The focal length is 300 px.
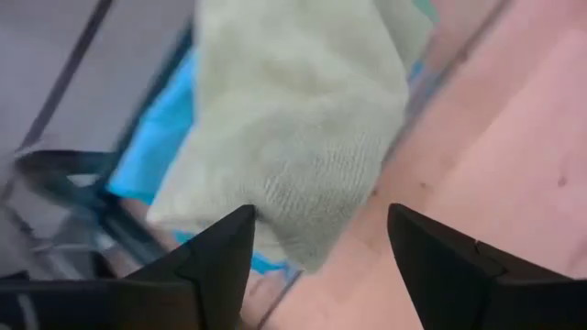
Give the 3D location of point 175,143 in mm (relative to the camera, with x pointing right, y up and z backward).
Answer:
(-89, 18, -218)

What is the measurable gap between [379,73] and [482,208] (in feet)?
0.414

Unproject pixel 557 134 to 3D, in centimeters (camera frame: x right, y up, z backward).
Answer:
(17.0, 2.2, -19.1)

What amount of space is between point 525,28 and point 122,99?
1.044 ft

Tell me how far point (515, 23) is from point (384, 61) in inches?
4.61

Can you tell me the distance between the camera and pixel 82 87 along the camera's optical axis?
11.01 inches

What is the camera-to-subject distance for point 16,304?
36 mm

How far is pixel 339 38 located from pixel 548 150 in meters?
0.158

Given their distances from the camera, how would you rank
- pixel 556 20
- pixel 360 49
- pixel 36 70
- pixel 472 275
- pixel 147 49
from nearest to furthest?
pixel 472 275 < pixel 360 49 < pixel 556 20 < pixel 147 49 < pixel 36 70

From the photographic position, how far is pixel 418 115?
0.211 meters

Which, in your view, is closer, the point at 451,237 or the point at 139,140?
the point at 451,237

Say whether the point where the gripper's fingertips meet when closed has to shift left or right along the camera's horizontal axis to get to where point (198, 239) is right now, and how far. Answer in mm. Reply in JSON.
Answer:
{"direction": "left", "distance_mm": 35}

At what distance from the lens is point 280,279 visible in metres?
0.238

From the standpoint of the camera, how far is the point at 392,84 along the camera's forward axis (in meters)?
0.149

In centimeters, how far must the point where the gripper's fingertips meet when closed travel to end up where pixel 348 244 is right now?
12.5

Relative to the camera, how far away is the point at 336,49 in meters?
0.154

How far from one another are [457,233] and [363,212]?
14.3cm

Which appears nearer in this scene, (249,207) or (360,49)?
(249,207)

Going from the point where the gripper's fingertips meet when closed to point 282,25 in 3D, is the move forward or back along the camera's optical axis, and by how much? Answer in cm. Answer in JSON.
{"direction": "forward", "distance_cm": 5.0}

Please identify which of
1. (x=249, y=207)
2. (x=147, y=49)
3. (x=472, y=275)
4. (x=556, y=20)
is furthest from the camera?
(x=147, y=49)

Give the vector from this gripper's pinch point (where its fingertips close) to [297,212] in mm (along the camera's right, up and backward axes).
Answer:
(-9, 0, -15)

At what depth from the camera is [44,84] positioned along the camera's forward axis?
0.958 ft

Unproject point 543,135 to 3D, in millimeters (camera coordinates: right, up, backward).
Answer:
(163, 21, -193)

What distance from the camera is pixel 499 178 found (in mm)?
200

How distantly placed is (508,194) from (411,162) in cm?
6.6

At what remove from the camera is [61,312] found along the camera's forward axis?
0.118 feet

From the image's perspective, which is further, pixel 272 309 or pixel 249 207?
pixel 272 309
